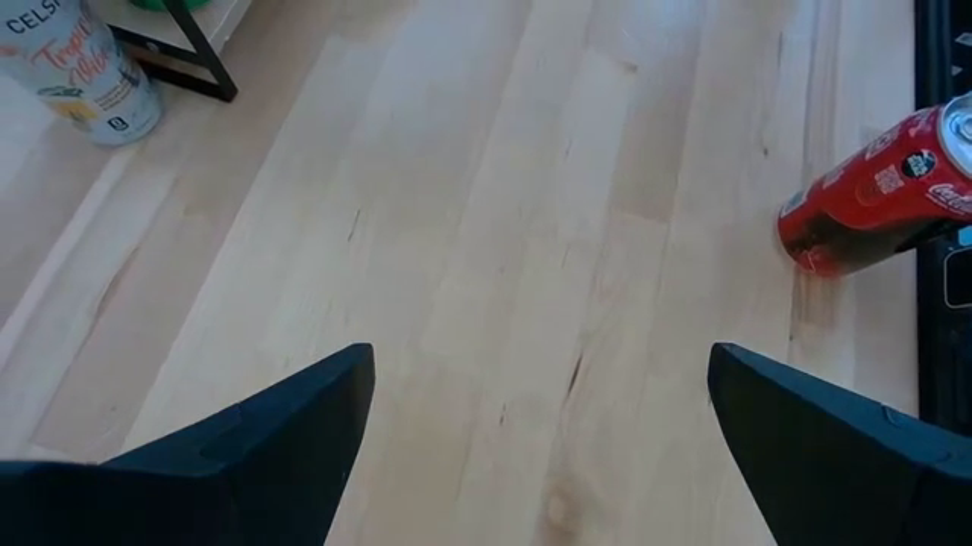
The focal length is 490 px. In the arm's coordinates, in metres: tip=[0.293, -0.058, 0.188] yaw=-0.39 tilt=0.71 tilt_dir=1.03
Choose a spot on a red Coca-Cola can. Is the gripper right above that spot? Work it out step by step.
Red Coca-Cola can: at (890, 181)
Going straight down, the gripper lands at: (468, 423)
Error right in the image ≈ 0.217 m
Error up in the image ≈ 0.117 m
Image right, in the arm's axes = (cos(yaw), sin(yaw)) = (cos(-0.39), sin(-0.39)) = (0.925, -0.380)
Image up, in the arm's axes = (-sin(yaw), cos(yaw)) = (0.380, 0.925)
Move = error right * image right + error up * image up = 0.217 * (0.925, -0.380) + 0.117 * (0.380, 0.925) = (0.245, 0.026) m
Goal = tip + move = (0.293, -0.058) + (0.245, 0.026) = (0.538, -0.032) m
Distance to move = sqrt(0.245^2 + 0.026^2) = 0.246 m
Lined up (within 0.02 m)? 0.246 >= 0.02, so no
